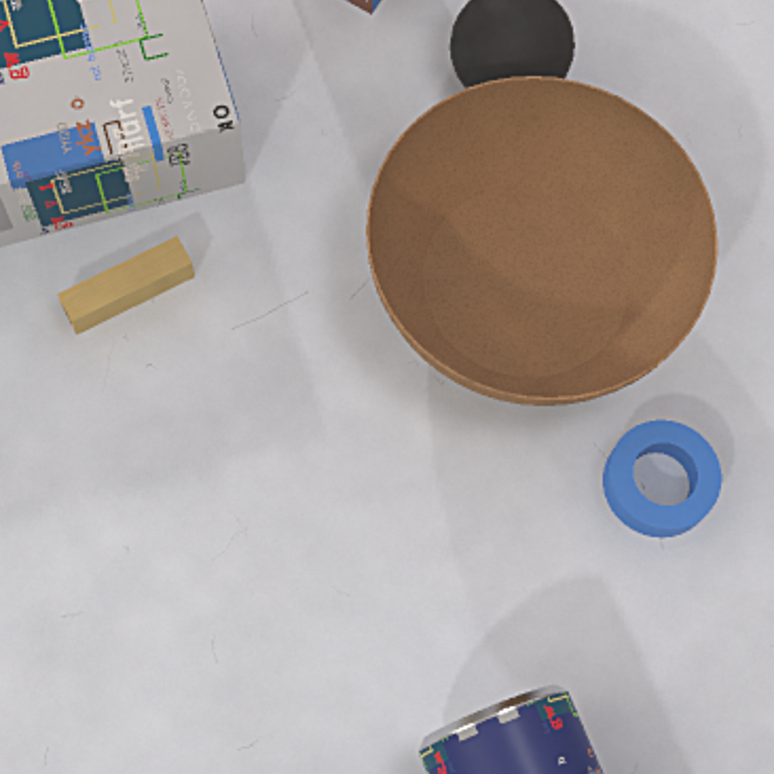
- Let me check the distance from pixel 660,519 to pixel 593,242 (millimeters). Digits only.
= 154
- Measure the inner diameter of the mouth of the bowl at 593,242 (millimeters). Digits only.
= 169
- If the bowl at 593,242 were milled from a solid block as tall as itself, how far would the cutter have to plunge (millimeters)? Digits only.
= 63
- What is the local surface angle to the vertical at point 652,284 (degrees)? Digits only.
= 37
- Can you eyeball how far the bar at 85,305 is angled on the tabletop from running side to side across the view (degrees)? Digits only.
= 29
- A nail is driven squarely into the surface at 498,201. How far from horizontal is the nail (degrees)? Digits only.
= 89
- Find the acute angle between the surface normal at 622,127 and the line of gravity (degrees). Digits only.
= 74
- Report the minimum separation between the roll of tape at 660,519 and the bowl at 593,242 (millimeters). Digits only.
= 27
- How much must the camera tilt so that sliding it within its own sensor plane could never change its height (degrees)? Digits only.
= 18
